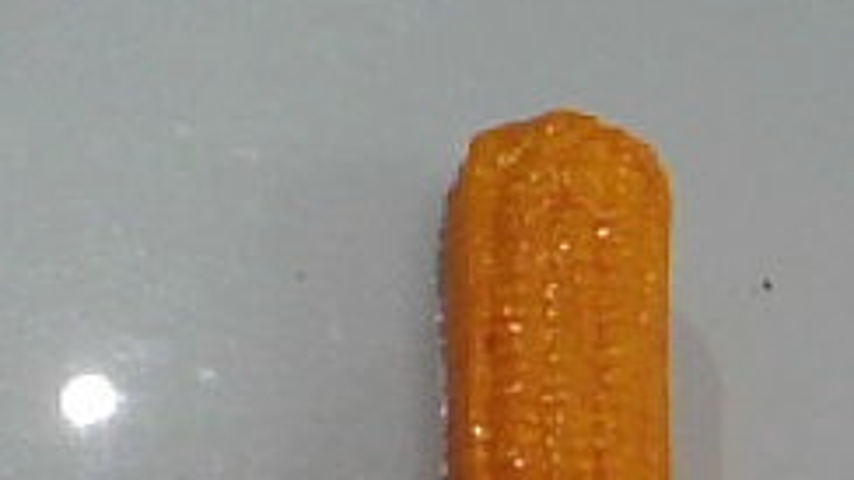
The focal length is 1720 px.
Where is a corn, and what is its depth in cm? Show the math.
Position in the image: (561, 208)
Opposite edges: (448, 460), (665, 457)
Apparent span = √((665 − 448)² + (460 − 457)²) = 217 px
Real span ≈ 3.8 cm
Depth = focal length × real span ÷ apparent span = 1720 × 3.8 ÷ 217 = 30.1 cm
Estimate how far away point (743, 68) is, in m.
0.396
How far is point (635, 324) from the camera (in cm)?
31.6
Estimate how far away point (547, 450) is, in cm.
30.2
